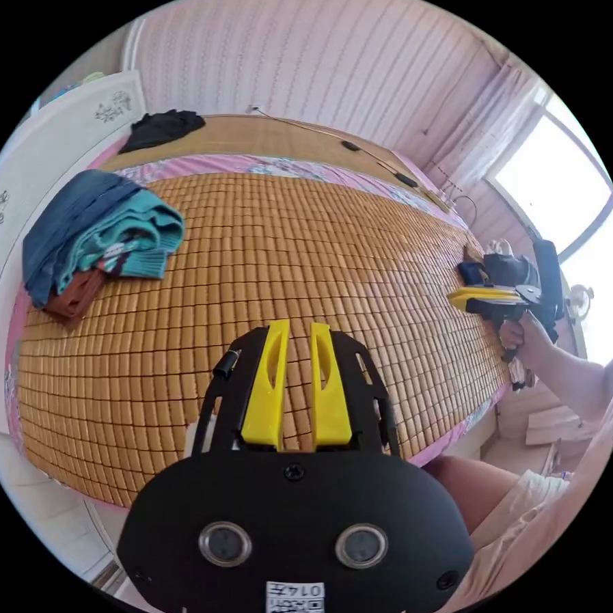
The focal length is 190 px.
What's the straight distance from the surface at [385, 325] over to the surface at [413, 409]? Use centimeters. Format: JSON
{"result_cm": 20.1}
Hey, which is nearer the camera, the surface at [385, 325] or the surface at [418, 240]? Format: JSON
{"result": "surface at [385, 325]"}
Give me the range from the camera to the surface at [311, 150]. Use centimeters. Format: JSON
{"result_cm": 80.8}
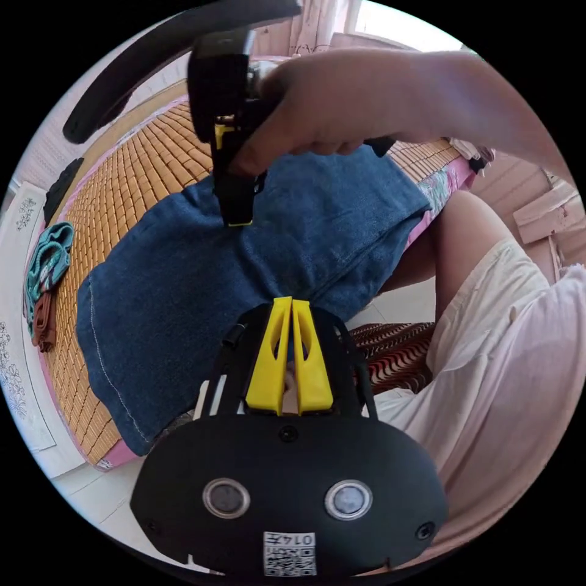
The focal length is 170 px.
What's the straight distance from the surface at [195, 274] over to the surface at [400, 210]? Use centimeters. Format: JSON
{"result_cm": 28.4}
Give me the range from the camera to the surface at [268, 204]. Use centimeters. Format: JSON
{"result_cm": 19.2}
